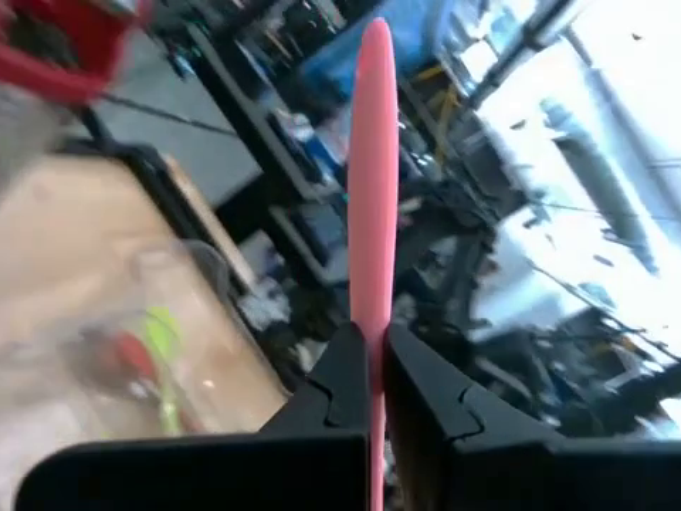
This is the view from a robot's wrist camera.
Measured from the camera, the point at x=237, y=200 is 110.2 centimeters away.
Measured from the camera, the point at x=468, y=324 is 56.4 centimeters away.
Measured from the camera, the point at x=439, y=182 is 69.9 centimeters away.
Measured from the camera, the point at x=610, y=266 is 393.8 centimeters away.
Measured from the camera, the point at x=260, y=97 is 111.4 centimeters away.
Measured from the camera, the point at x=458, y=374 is 7.8 centimeters away.
